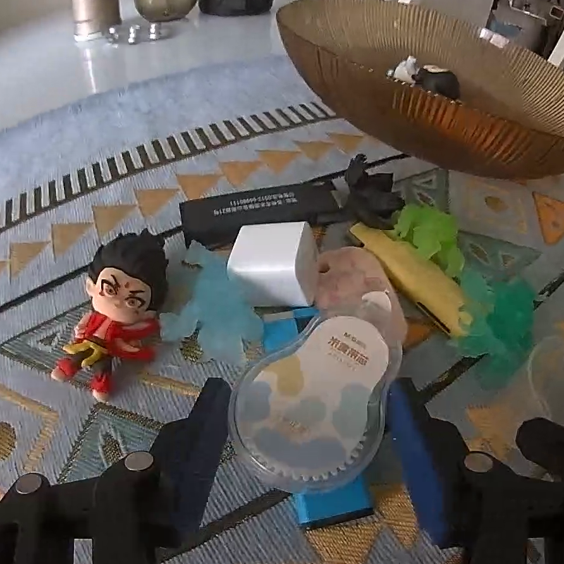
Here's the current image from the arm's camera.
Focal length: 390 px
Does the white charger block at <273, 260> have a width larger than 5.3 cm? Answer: No.
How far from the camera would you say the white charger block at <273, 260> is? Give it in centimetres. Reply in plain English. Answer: The depth of the white charger block at <273, 260> is 13.9 cm.
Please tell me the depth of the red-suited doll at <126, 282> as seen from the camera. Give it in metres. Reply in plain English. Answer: The depth of the red-suited doll at <126, 282> is 0.131 m.
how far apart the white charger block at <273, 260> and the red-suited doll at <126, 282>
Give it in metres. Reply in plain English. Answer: The estimated distance from the red-suited doll at <126, 282> to the white charger block at <273, 260> is 0.055 m.
